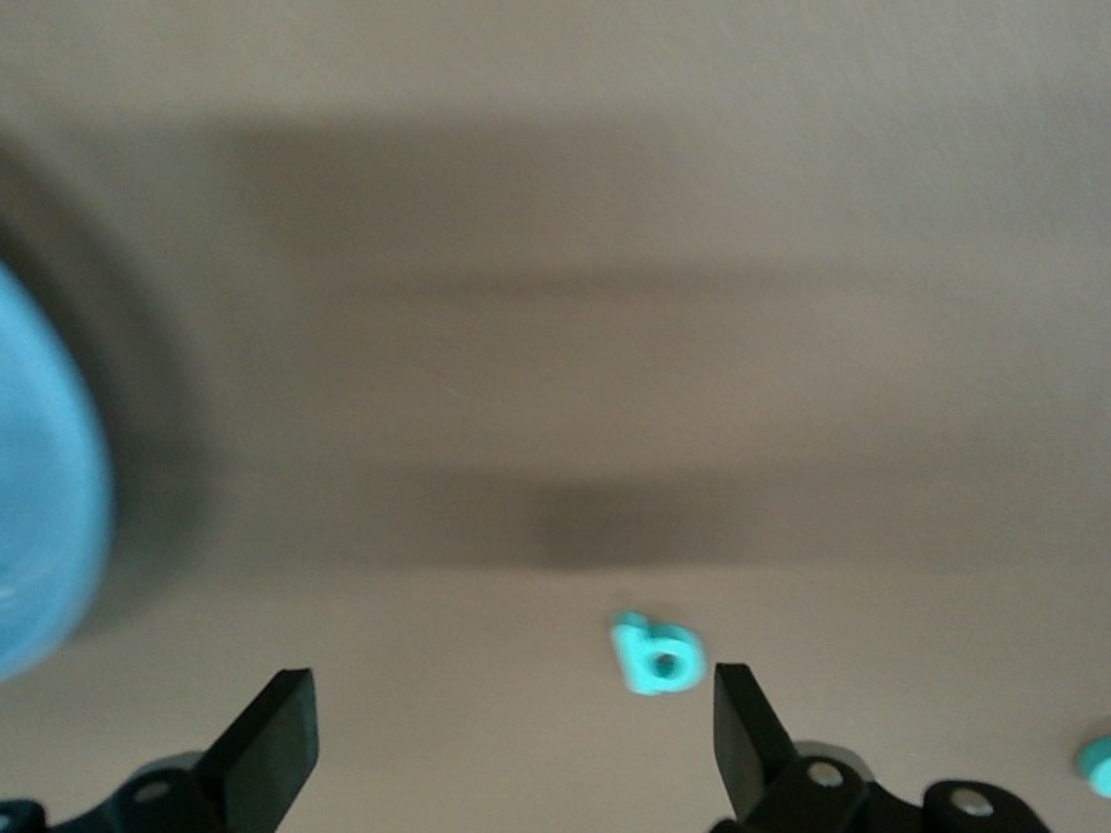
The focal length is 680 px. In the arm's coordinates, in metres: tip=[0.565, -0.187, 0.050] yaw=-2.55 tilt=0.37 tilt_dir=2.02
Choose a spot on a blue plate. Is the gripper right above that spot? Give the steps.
Blue plate: at (37, 505)
Where the gripper would land: (537, 540)
Gap right in the picture ~ -0.157 m
Gap up in the picture ~ 0.016 m
Picture right, in the arm's axes = (cos(yaw), sin(yaw)) = (cos(-2.55), sin(-2.55)) = (-0.830, -0.558)
Picture up, in the arm's axes = (-sin(yaw), cos(yaw)) = (0.558, -0.830)
Move = gap right * picture right + gap up * picture up = -0.157 * (-0.830, -0.558) + 0.016 * (0.558, -0.830) = (0.139, 0.074) m
New position = tip + move = (0.565, -0.187) + (0.139, 0.074) = (0.704, -0.113) m
Distance to move = sqrt(0.139**2 + 0.074**2) = 0.157 m
Lined up (within 0.02 m)? 0.157 >= 0.02, so no
